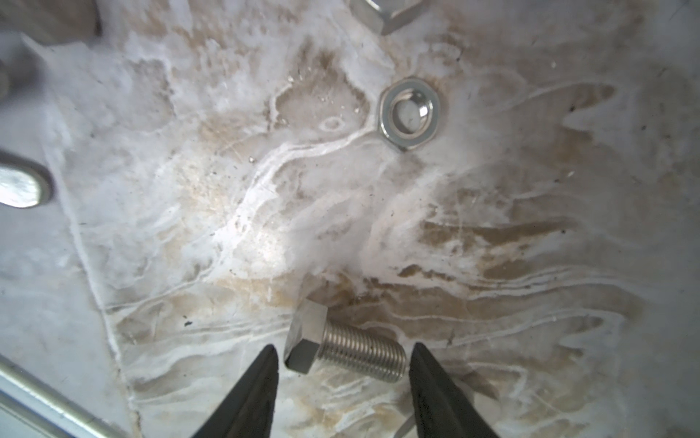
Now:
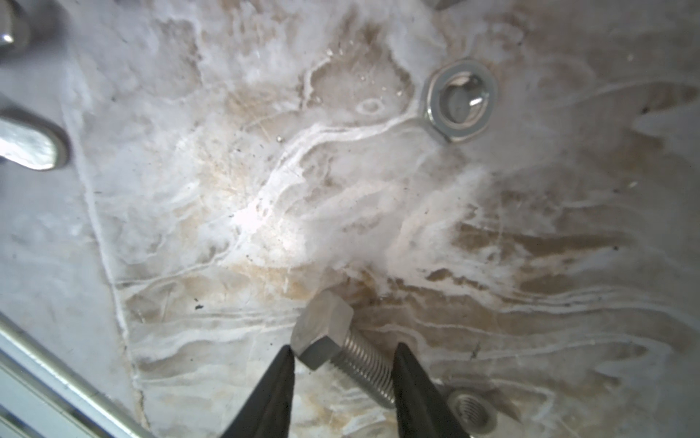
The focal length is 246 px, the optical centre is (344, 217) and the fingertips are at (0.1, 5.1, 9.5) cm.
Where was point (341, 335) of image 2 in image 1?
[319, 333]
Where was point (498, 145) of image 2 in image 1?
[450, 149]
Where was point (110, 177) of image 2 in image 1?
[94, 208]
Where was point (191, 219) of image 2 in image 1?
[174, 241]
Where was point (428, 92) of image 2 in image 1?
[380, 108]
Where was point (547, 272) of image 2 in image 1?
[506, 259]
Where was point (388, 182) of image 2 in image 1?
[355, 190]
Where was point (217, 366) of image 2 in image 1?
[210, 379]
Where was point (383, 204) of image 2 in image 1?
[352, 211]
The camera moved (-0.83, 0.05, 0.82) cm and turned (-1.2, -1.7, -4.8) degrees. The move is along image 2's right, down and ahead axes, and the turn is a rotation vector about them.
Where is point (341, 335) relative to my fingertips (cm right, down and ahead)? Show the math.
Match in image 1: (319, 333)
Lens distortion: small
Without the rotation = (319, 333) rotated by (1.2, 1.7, 4.8) degrees = (317, 324)
Shift in x = 317 - 341 = -24 px
Pixels from centre = 317 - 344 = -27 px
Depth = (focal length * move right - pixels from centre * move ahead) / shift = (246 * (-0.83) - (-27) * 0.82) / (-24) = (-204.18 - (-22.14)) / (-24) = -182.04 / (-24) = 7.6 cm
Right of the camera: about -0.1 cm
Down from the camera: about 3.4 cm
Offset = (right, down, depth) - fingertips = (-0.1, 3.4, 7.6) - (0.1, 5.1, 9.5) = (-0.2, -1.7, -1.9) cm
Between the fingers? no
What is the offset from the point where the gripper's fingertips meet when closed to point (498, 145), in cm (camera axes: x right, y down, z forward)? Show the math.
Match in image 1: (450, 149)
Lens distortion: small
Without the rotation = (450, 149) rotated by (1.2, 1.7, 4.8) degrees = (465, 152)
Shift in x = 465 - 498 = -33 px
Pixels from centre = 465 - 344 = 121 px
Depth = (focal length * move right - pixels from centre * move ahead) / shift = (246 * (-0.83) - 121 * 0.82) / (-33) = (-204.18 - 99.22) / (-33) = -303.4 / (-33) = 9.2 cm
Right of the camera: about 5.8 cm
Down from the camera: about -2.5 cm
Offset = (right, down, depth) - fingertips = (5.8, -2.5, 9.2) - (0.1, 5.1, 9.5) = (5.7, -7.6, -0.3) cm
Between the fingers? no
